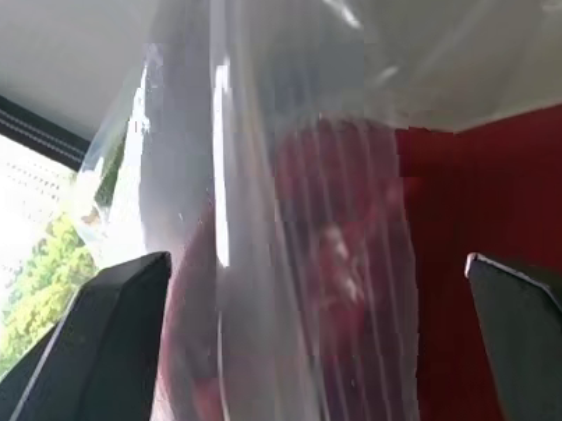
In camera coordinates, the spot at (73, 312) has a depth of 0.075m.
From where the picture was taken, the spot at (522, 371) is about 0.086m away.
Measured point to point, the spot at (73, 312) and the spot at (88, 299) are 0.003m apart.
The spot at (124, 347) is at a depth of 0.076m.
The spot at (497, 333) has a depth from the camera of 0.096m.
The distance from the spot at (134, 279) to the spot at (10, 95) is 0.731m.
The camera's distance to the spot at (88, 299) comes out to 0.078m.
